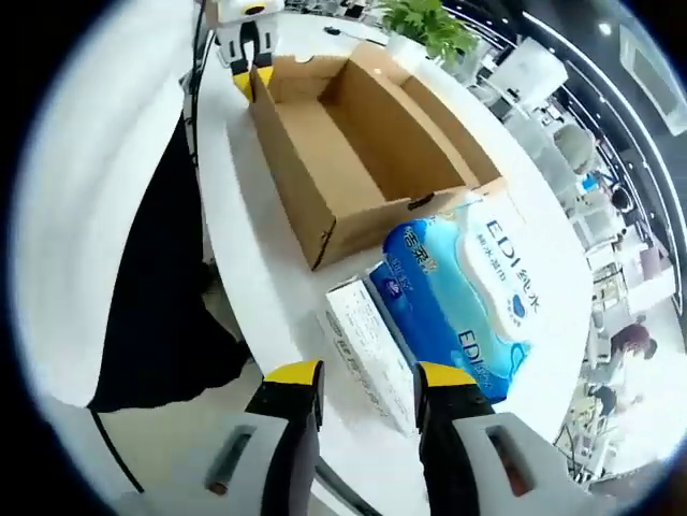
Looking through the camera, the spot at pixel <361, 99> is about 273 millimetres away.
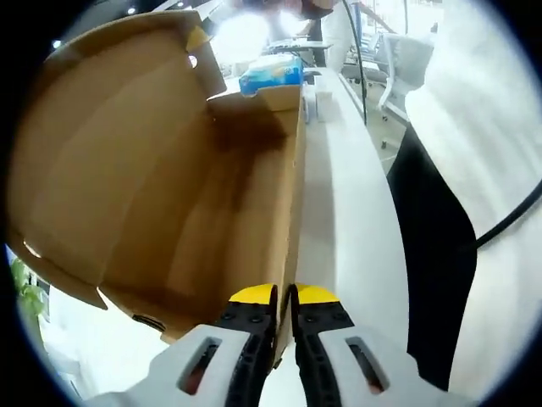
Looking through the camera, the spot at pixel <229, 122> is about 262 millimetres away.
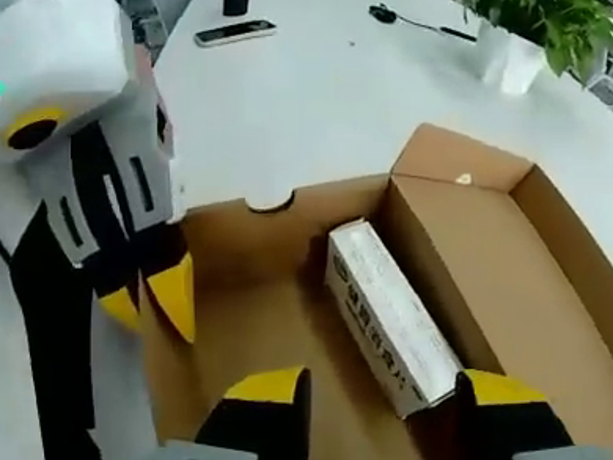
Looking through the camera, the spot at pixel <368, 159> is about 353 millimetres away.
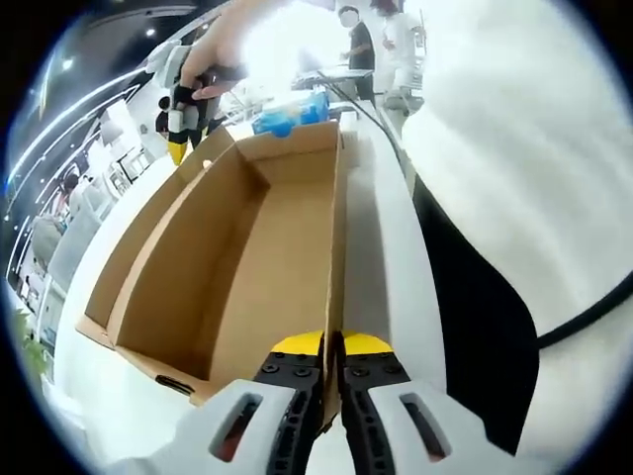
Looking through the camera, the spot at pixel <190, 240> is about 179 millimetres away.
